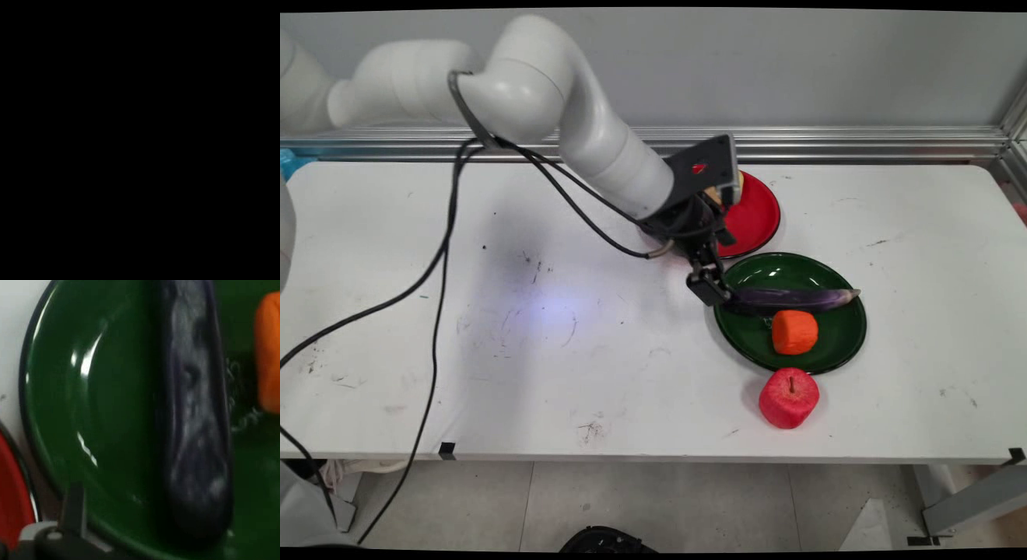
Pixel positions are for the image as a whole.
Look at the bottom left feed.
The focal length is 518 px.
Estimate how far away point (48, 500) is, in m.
0.30
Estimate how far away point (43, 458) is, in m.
0.27
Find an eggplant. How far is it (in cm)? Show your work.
Location: (191, 383)
Opposite edges: (163, 371), (224, 367)
Apparent size = √((224 - 163)² + (371 - 367)²) = 61 px
Real size ≈ 3.1 cm
Distance = focal length · real size / apparent size = 518 · 3.1 / 61 = 26.3 cm
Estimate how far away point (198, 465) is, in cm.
25.4
